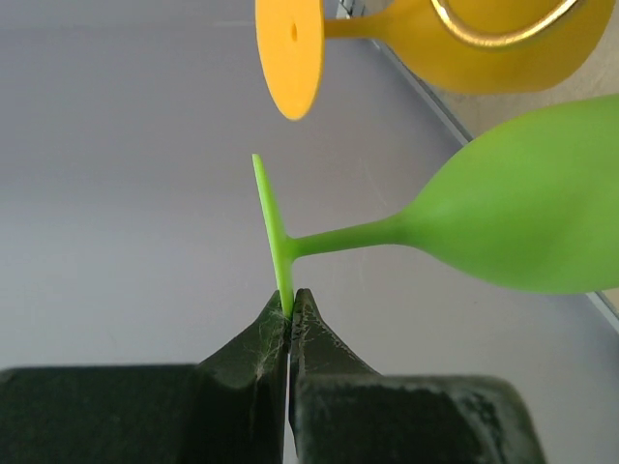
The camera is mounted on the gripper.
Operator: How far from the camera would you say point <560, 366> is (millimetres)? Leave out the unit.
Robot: 383
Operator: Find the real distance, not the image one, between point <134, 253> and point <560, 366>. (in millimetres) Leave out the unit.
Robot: 439
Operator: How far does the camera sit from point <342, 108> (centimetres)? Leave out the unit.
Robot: 52.4
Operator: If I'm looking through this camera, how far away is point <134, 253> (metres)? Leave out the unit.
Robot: 0.349
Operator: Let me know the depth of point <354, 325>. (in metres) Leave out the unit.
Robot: 0.360
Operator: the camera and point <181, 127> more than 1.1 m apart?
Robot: no
